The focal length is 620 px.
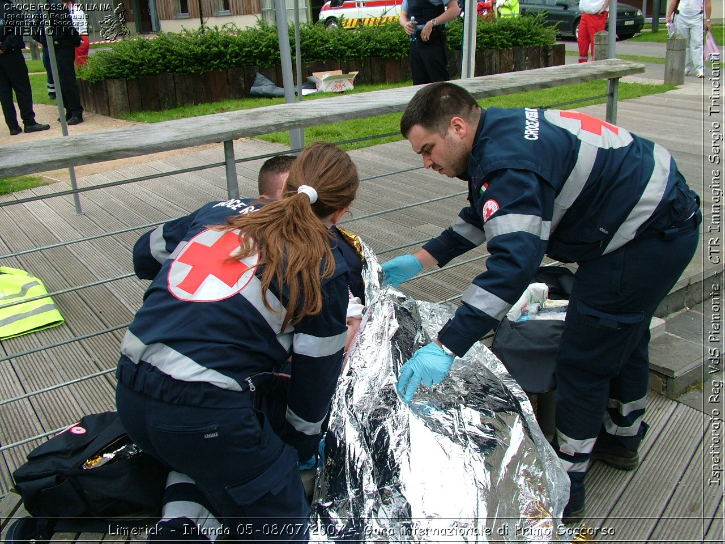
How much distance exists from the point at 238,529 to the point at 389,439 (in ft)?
1.72

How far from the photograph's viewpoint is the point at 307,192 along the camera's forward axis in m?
1.77

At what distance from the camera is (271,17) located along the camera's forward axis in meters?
19.6

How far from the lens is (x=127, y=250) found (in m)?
4.28

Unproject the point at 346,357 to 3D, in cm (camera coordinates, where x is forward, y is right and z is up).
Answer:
(225, -6, -31)

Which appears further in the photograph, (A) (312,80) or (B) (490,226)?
(A) (312,80)

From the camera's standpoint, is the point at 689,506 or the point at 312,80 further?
the point at 312,80

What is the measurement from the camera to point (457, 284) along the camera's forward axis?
3.71 m

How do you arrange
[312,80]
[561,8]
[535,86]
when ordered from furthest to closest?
[561,8]
[312,80]
[535,86]

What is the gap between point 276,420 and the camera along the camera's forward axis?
196cm

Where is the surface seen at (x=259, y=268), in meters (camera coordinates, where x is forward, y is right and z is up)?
(1.62, -0.27, 0.01)

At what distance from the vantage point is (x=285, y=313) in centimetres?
165

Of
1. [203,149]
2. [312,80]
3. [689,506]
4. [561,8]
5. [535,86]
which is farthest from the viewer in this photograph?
[561,8]

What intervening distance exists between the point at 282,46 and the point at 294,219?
2338 millimetres

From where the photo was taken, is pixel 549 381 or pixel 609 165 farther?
pixel 549 381

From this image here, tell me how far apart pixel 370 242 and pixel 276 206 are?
2588 mm

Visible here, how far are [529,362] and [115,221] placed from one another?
11.7 feet

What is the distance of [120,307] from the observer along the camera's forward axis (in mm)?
3547

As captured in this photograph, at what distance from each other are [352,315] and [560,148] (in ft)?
3.17

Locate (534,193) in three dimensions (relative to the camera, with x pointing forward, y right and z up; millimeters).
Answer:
(1847, 513, 233)

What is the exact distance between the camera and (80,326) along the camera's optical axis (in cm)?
335

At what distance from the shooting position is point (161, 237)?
2068 millimetres

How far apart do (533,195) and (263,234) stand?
0.80 m
